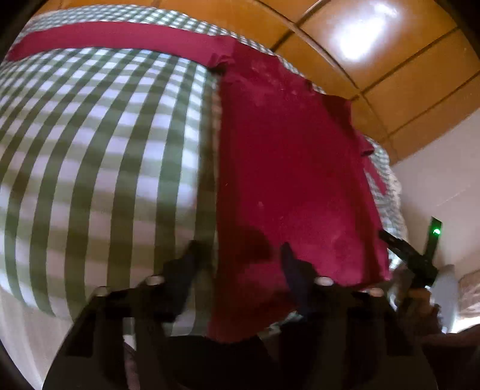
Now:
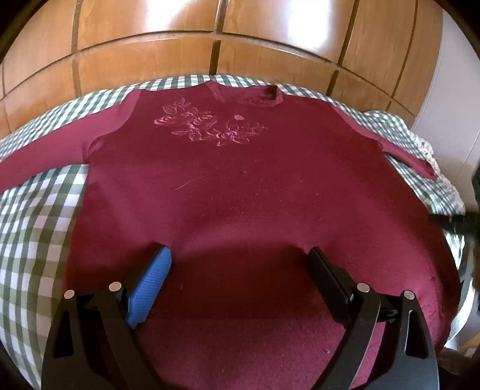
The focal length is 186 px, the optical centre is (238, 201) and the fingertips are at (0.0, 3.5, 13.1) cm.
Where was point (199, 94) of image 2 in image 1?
[270, 63]
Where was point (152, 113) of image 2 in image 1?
[247, 60]
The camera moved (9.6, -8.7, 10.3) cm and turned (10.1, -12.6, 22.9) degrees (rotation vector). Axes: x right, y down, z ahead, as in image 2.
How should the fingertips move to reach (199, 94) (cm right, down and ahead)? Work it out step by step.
Same point in image 1: (270, 63)
Lens distortion: large, but it has little effect on this depth
Without the rotation = (270, 63) rotated by (-10.1, 12.6, -22.9) degrees = (260, 96)
Disparity in x = 260 − 199 = 61 px
Pixels from centre = 260 − 238 = 22 px
Depth = (focal length × move right − pixels from centre × move ahead) / disparity = (186 × 9.6 − 22 × 10.3) / 61 = (1785.6 − 226.6) / 61 = 1559 / 61 = 25.6 cm
Right of the camera ≈ -6.3 cm
Down from the camera ≈ -17.0 cm
Offset = (right, down, depth) − fingertips = (-6.3, -17.0, 25.6) − (0.0, 3.5, 13.1) = (-6.3, -20.5, 12.5) cm
Between the fingers? no
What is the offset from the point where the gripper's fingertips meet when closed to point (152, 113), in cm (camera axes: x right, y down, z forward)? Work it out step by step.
Same point in image 1: (247, 60)
Lens distortion: large, but it has little effect on this depth
Without the rotation = (247, 60) rotated by (-10.1, 12.6, -22.9) degrees = (240, 104)
Disparity in x = 240 − 152 = 88 px
Pixels from centre = 240 − 238 = 2 px
Depth = (focal length × move right − pixels from centre × move ahead) / disparity = (186 × 9.6 − 2 × 10.3) / 88 = (1785.6 − 20.6) / 88 = 1765 / 88 = 20.1 cm
Right of the camera ≈ -11.1 cm
Down from the camera ≈ -11.3 cm
Offset = (right, down, depth) − fingertips = (-11.1, -11.3, 20.1) − (0.0, 3.5, 13.1) = (-11.1, -14.8, 7.0) cm
Between the fingers? no
